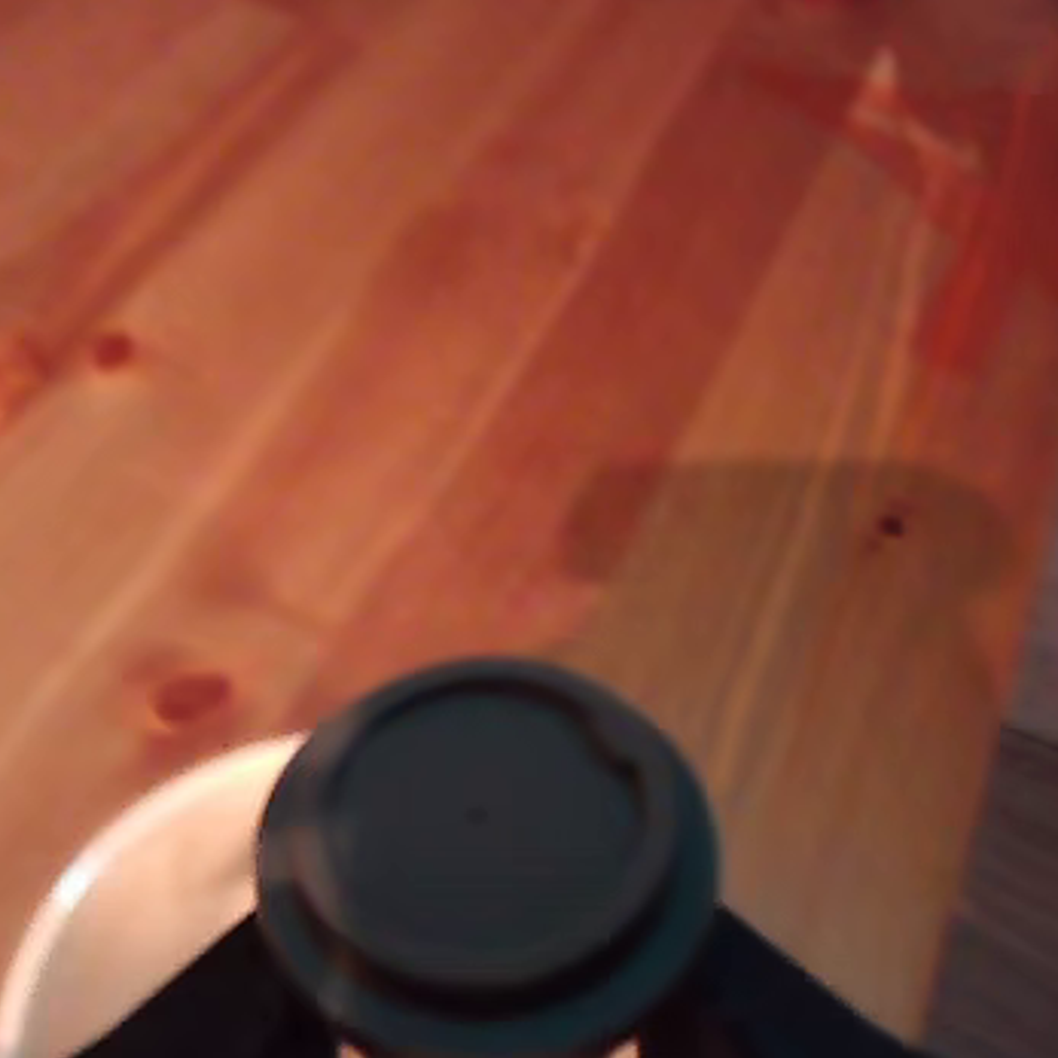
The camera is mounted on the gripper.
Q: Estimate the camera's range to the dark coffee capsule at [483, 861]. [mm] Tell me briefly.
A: Approximately 102 mm.
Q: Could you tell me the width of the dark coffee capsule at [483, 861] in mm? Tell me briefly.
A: Something like 33 mm.
